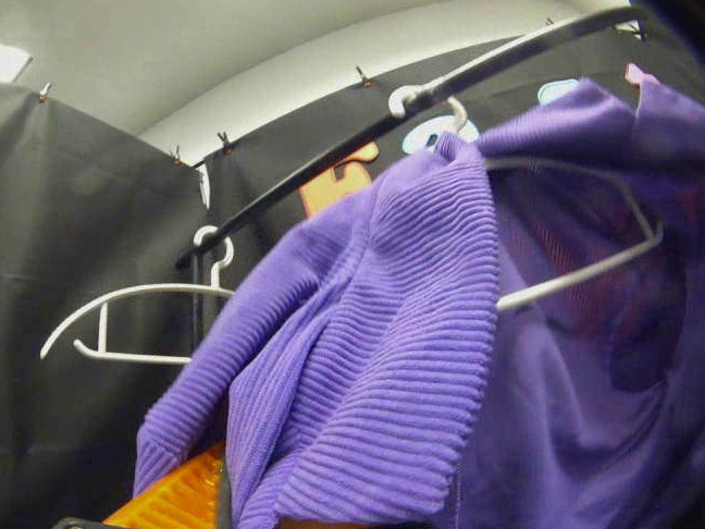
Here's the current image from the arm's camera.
(1) For the log: distance between the black rail seen at [424, 106] and the spot at pixel [197, 16]? Use a full sentence.
Solution: The segment joining the black rail seen at [424, 106] and the spot at pixel [197, 16] has a length of 1922 mm.
(2) Measure how far the spot at pixel [328, 109] and the spot at pixel [394, 140] are from each other. Use a full sentence.
Solution: Going straight from the spot at pixel [328, 109] to the spot at pixel [394, 140] covers 278 mm.
(3) Can you tell how much farther the camera is from the spot at pixel [328, 109] than from the spot at pixel [62, 150]? Use a full sentence.
Solution: Subtracting the depth of the spot at pixel [62, 150] from that of the spot at pixel [328, 109] gives 367 mm.
